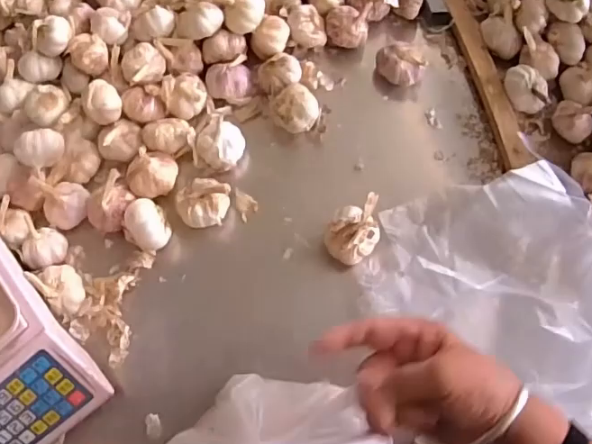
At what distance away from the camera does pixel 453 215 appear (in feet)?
1.78

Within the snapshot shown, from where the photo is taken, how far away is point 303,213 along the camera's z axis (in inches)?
22.71

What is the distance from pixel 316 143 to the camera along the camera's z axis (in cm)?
61.9

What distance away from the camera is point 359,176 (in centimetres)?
58.7

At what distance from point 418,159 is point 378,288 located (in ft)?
0.51

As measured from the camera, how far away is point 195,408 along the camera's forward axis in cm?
50.6

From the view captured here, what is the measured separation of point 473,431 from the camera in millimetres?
317

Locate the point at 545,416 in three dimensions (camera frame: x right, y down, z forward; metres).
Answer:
(0.170, 0.114, 0.320)

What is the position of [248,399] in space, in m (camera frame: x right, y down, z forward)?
(-0.033, 0.129, 0.388)

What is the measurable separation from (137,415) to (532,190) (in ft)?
1.51

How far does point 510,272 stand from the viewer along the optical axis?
524 millimetres

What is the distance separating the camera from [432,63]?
25.26 inches

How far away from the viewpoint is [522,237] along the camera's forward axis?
520 mm

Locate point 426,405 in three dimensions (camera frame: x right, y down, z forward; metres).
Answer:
(0.086, 0.109, 0.328)
